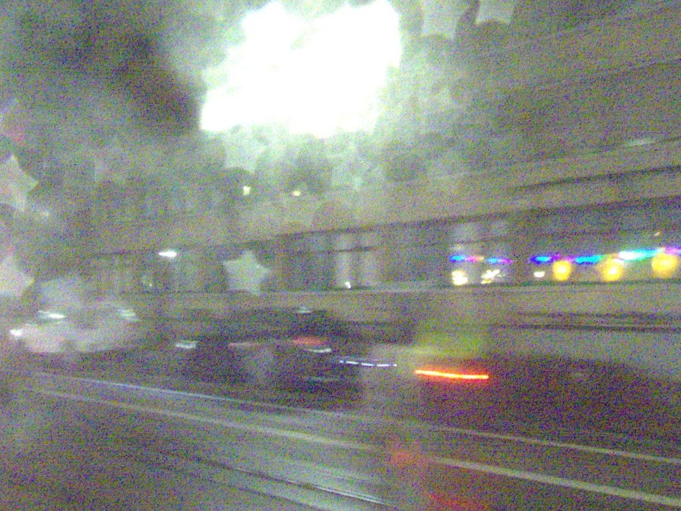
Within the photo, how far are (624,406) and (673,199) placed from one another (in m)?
14.3

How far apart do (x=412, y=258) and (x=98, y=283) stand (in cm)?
2277

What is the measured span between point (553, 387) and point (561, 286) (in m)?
14.3

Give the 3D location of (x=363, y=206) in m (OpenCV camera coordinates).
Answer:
(0.92, -1.97, 27.04)

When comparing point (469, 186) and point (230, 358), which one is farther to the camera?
point (469, 186)

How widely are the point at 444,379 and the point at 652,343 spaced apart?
6.21m

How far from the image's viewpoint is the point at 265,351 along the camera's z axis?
11.2 metres

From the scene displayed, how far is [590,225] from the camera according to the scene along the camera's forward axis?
2200 centimetres

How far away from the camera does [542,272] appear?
22962 millimetres

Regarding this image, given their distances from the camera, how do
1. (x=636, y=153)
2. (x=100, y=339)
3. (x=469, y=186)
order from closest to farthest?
(x=100, y=339) → (x=636, y=153) → (x=469, y=186)

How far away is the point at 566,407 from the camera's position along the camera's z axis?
8243 mm

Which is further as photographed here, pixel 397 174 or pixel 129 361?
pixel 397 174

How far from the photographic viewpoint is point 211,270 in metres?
33.5

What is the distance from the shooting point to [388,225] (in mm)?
26290

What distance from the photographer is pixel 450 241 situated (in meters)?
24.7

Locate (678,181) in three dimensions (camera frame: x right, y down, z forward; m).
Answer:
(10.15, -2.14, 20.05)

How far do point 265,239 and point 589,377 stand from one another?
76.1 feet

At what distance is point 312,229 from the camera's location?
28648 mm

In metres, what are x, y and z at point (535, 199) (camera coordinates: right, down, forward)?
(6.70, -1.87, 22.57)

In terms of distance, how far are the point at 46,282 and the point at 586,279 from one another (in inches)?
1166

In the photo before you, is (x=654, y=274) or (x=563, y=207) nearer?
(x=654, y=274)

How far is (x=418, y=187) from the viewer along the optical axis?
83.4 ft

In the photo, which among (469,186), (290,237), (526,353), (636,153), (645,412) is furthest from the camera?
(290,237)
